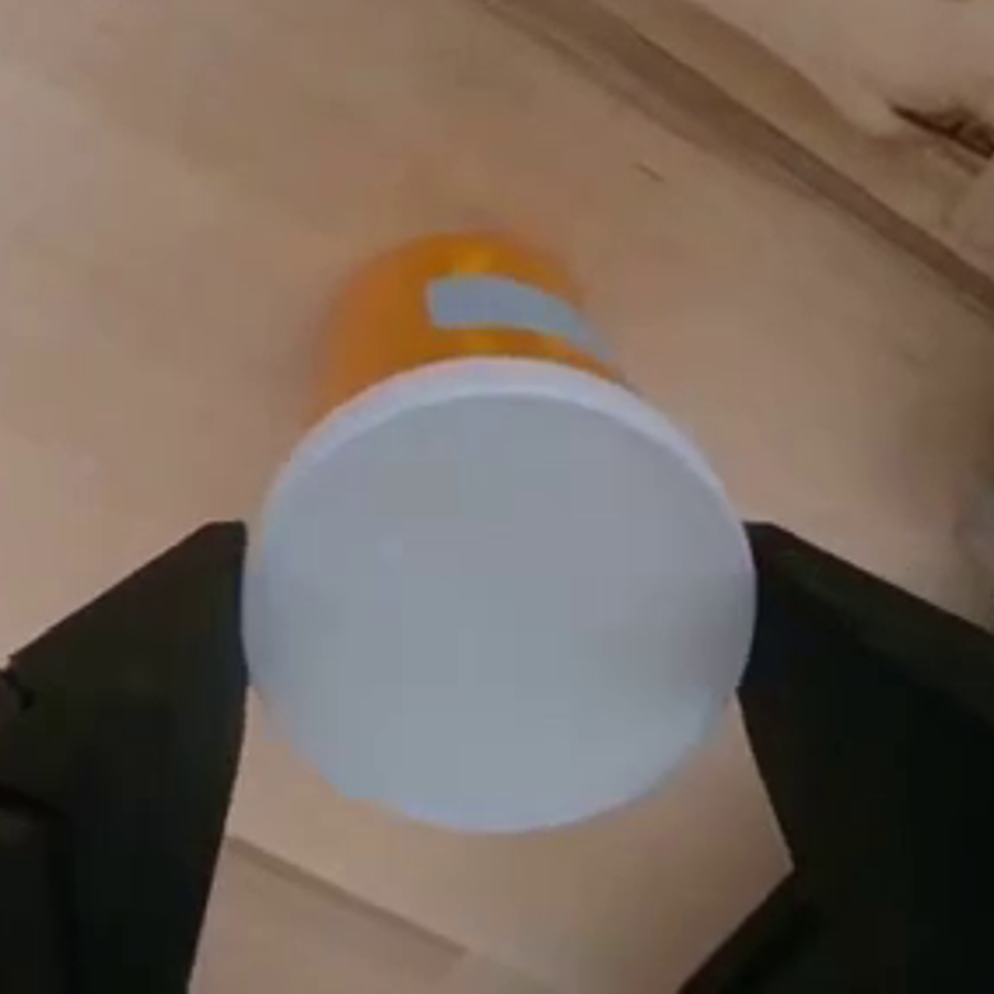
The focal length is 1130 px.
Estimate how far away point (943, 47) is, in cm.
14.6
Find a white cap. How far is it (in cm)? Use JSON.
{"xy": [498, 558], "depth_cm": 9.3}
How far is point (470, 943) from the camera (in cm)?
19.6
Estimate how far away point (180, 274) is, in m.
0.15
